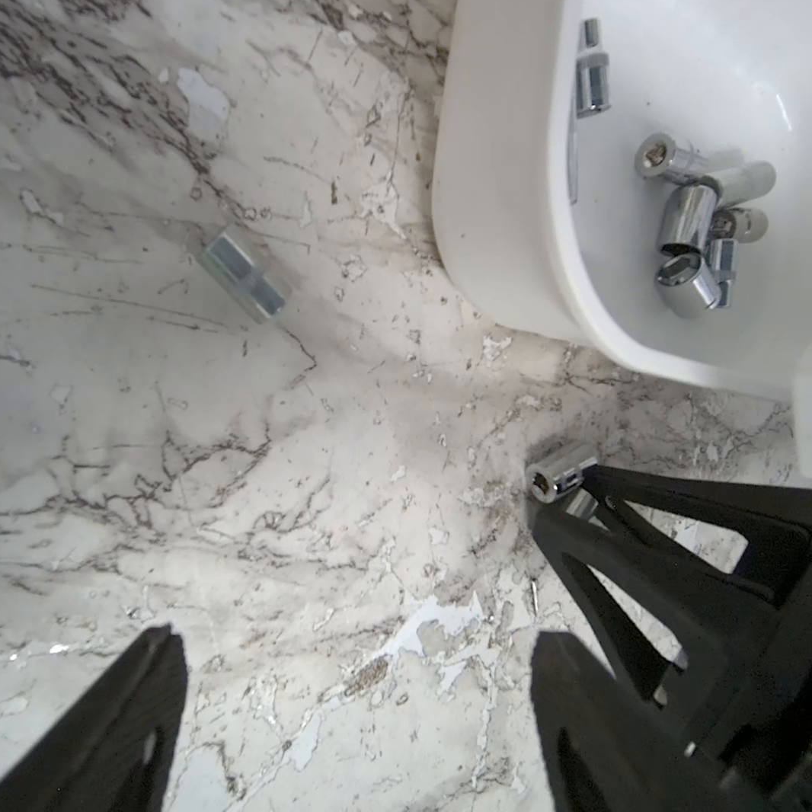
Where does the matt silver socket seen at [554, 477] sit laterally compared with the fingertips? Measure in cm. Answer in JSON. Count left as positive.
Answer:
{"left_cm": -7.8}
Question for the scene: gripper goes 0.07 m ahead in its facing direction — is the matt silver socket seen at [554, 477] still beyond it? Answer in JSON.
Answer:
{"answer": true}
